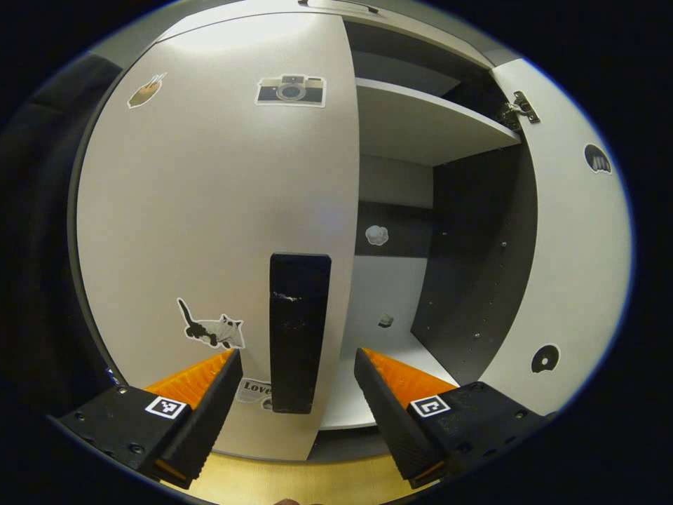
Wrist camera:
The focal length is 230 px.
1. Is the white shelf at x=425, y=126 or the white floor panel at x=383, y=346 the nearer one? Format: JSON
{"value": "white shelf"}
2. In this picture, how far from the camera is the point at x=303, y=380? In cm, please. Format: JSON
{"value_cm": 11.5}
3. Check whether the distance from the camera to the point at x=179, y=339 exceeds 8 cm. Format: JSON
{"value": true}
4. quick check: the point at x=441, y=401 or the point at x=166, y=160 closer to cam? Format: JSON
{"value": "point at x=441, y=401"}
